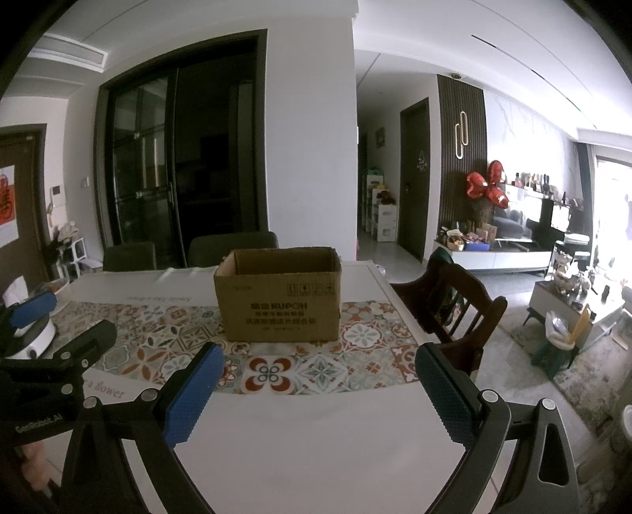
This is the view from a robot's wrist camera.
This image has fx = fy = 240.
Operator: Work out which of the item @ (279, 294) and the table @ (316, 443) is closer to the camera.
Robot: table
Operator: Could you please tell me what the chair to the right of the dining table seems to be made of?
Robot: The chair seems to be made of dark brown wood.
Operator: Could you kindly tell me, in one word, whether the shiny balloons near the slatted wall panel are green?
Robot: Red.
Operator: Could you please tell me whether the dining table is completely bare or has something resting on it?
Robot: The dining table has a patterned runner and a box resting on it.
